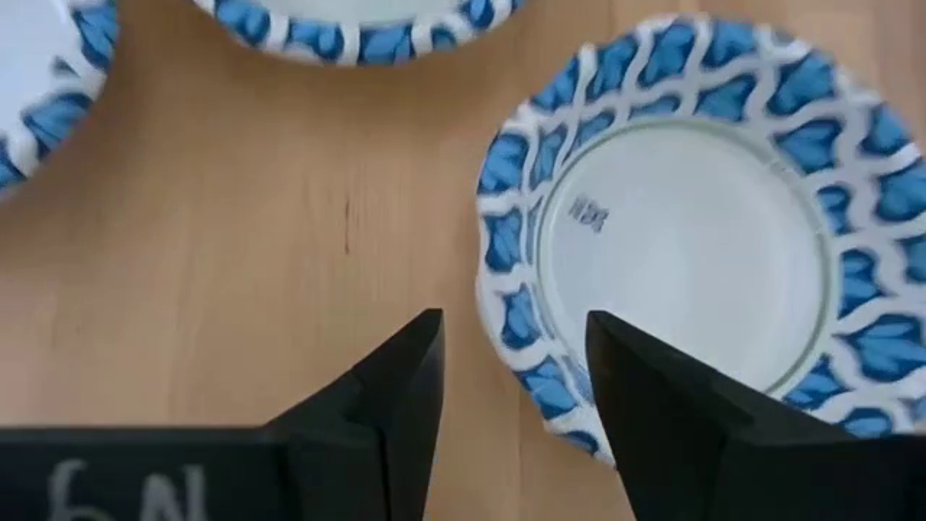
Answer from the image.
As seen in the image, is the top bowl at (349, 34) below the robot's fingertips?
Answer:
No.
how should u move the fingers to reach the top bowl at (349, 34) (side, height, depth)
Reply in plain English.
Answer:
Seen from the gripper's frame, the fingertips reach the top bowl at (349, 34) by moving 0.052 m left, 0.073 m up and 0.091 m forward.
